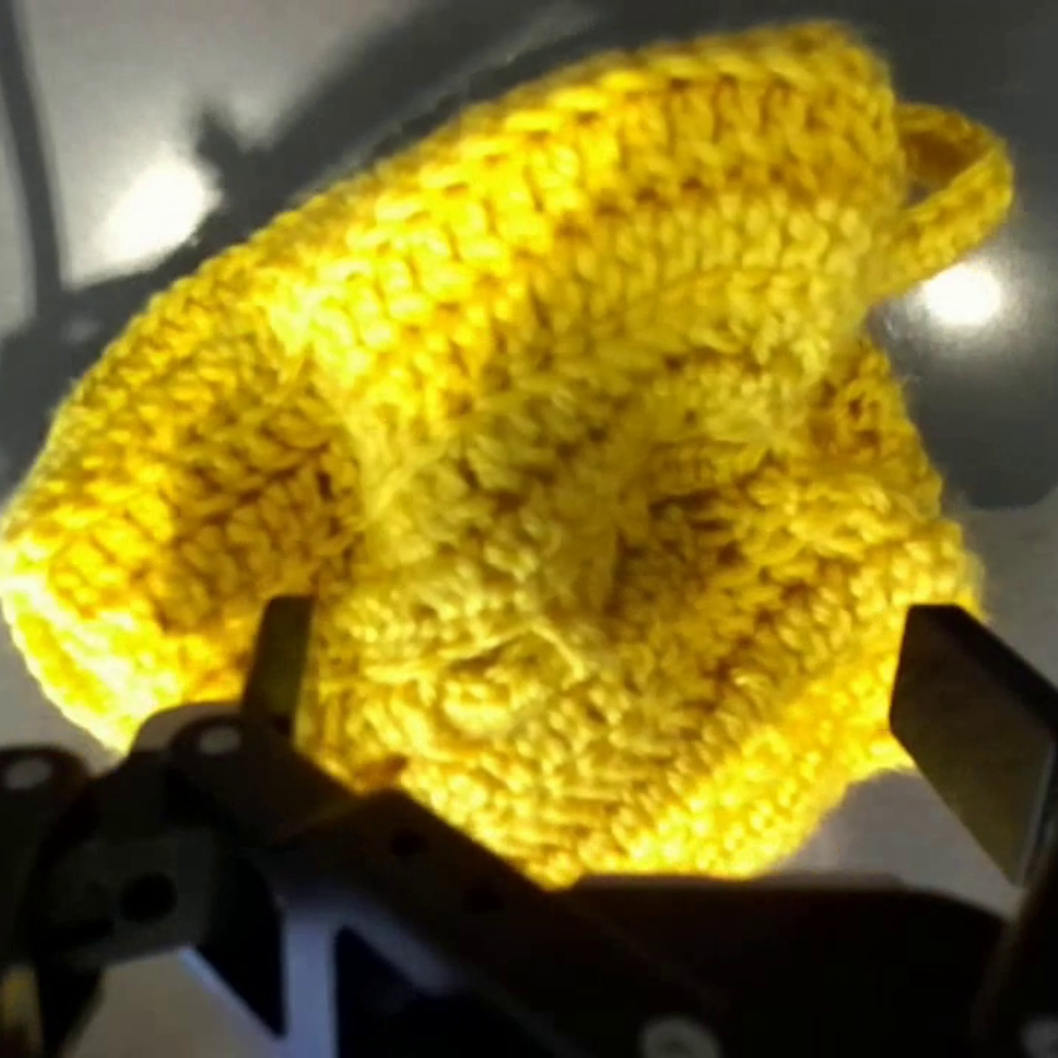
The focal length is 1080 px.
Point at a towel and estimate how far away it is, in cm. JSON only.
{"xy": [560, 440], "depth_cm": 16.2}
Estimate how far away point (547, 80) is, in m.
0.156
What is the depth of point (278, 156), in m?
0.193
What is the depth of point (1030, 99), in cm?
19.4
